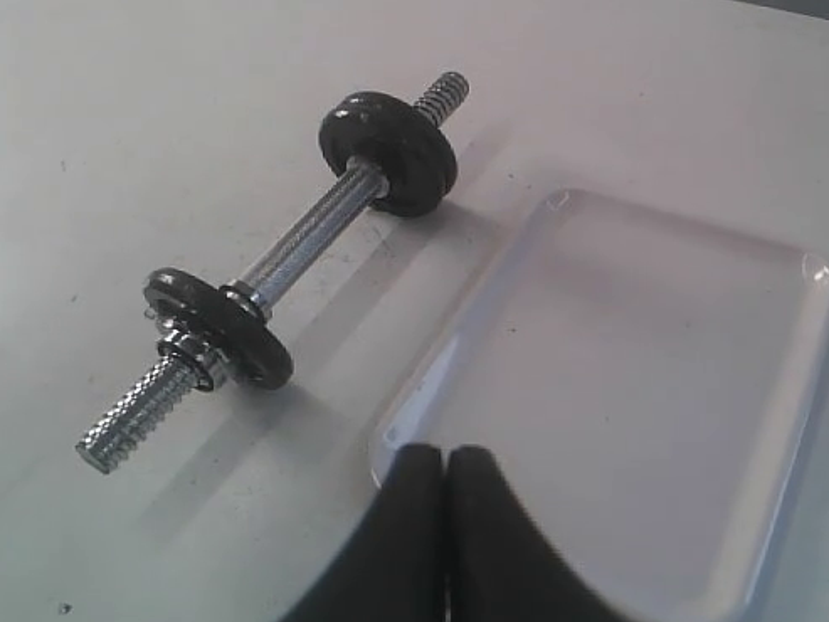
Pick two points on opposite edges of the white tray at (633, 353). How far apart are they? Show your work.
True size: about 19.4 cm
Opposite edges: (432, 344), (792, 460)
Apparent size = sqrt((792 - 432)^2 + (460 - 344)^2) = 378 px
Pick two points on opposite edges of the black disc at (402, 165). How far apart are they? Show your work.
True size: about 8.4 cm
Opposite edges: (338, 106), (440, 199)
Apparent size = sqrt((440 - 338)^2 + (199 - 106)^2) = 138 px
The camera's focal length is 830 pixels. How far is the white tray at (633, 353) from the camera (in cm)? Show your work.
Distance = focal length * true size / apparent size = 830 * 19.4 / 378 = 42.6 cm
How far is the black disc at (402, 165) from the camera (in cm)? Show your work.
Distance = focal length * true size / apparent size = 830 * 8.4 / 138 = 50.5 cm
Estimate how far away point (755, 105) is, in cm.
60.4
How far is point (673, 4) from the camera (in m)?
0.709
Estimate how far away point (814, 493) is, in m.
0.394
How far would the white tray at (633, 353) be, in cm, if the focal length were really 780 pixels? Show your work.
Distance = focal length * true size / apparent size = 780 * 19.4 / 378 = 40.0 cm
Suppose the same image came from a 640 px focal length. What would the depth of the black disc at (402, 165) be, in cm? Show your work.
Distance = focal length * true size / apparent size = 640 * 8.4 / 138 = 39.0 cm
